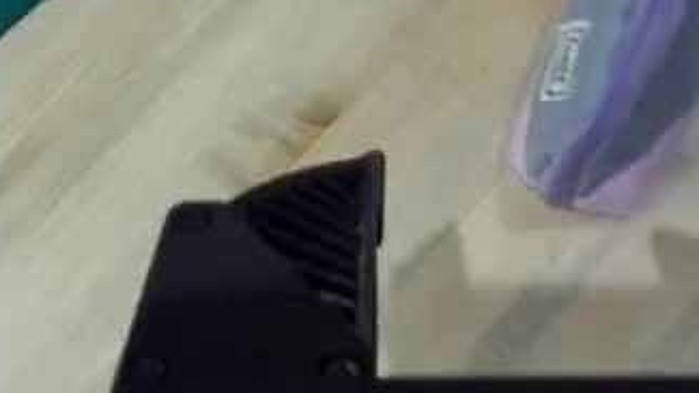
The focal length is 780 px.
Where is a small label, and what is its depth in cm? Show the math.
Pixel: (558, 80)
Edges: (555, 100), (574, 22)
Size in pixels = √((574 − 555)² + (100 − 22)²) = 80 px
True size ≈ 3.7 cm
Depth = focal length × true size ÷ size in pixels = 780 × 3.7 ÷ 80 = 36.1 cm
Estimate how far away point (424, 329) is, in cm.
39.9
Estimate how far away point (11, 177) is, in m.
0.462
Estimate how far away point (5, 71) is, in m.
0.482
